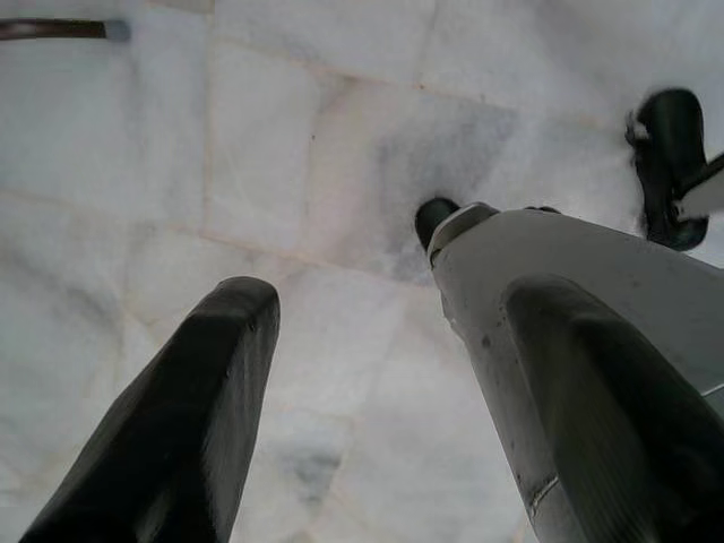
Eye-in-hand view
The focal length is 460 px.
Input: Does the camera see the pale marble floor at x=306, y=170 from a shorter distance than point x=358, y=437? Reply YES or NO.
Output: YES.
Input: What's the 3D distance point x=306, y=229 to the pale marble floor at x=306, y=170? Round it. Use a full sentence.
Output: Point x=306, y=229 and the pale marble floor at x=306, y=170 sit about 8 cm from each other.
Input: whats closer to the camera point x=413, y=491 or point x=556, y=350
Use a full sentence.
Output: Between point x=413, y=491 and point x=556, y=350, the one that comes first in depth is point x=556, y=350.
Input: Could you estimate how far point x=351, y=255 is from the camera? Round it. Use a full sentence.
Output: Measured from the camera, point x=351, y=255 is 64 cm away.
